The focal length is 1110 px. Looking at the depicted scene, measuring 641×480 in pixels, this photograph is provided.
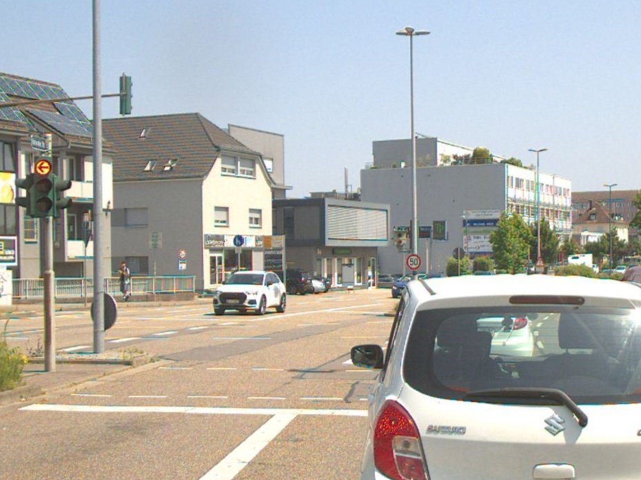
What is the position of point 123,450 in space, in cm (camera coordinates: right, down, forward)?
(-172, 176, 978)

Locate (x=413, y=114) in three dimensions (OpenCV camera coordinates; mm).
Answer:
(3520, -4538, 42003)

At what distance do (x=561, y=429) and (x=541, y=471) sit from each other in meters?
0.18

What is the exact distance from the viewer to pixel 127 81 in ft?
115

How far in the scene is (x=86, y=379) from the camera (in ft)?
52.8

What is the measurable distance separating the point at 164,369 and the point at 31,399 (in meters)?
4.51

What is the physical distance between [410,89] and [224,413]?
30580 millimetres

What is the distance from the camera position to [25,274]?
60.0m

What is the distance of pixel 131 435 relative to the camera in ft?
35.3

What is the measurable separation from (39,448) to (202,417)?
7.98 ft

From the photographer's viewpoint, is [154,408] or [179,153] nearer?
[154,408]

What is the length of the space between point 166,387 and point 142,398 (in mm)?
1356

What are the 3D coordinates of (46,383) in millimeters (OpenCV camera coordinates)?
(-3734, 1885, 15415)

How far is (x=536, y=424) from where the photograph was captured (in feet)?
14.1

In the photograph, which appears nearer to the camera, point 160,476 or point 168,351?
point 160,476

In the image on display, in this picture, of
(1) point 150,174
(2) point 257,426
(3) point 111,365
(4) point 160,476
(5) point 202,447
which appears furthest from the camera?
(1) point 150,174

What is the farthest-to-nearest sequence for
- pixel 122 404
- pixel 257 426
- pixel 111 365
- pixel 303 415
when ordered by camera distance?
pixel 111 365, pixel 122 404, pixel 303 415, pixel 257 426

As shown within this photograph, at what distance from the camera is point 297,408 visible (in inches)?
506

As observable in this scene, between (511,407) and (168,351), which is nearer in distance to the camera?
(511,407)

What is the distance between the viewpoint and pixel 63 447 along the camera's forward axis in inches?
391

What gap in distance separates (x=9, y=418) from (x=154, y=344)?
11611mm

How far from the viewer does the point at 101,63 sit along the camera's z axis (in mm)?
19431

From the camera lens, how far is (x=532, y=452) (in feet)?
13.9
